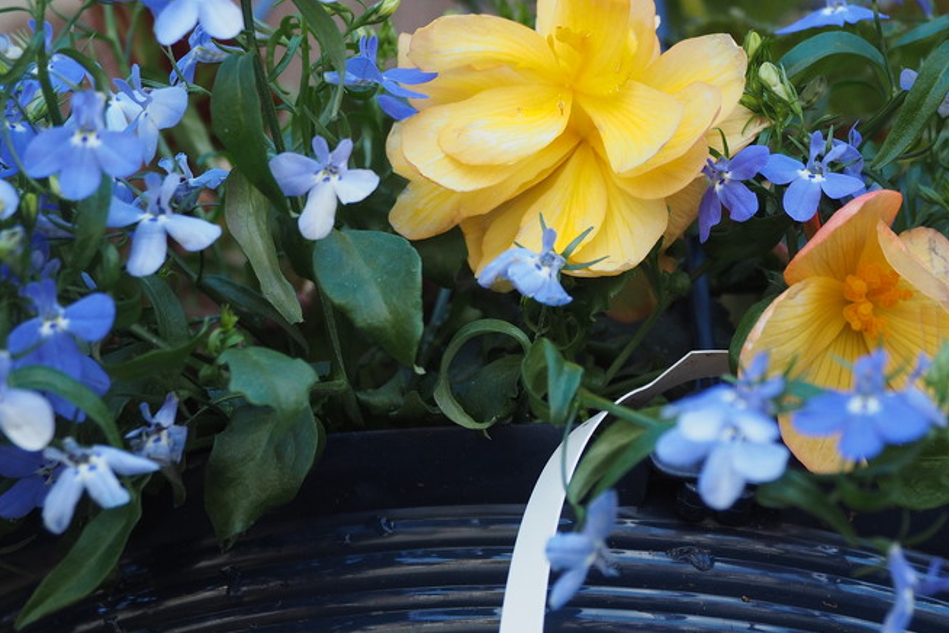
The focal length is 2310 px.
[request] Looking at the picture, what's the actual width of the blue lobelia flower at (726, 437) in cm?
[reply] 1.9 cm
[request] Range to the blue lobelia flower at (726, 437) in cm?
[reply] 35.5 cm
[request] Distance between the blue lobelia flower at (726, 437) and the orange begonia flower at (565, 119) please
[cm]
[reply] 7.8 cm
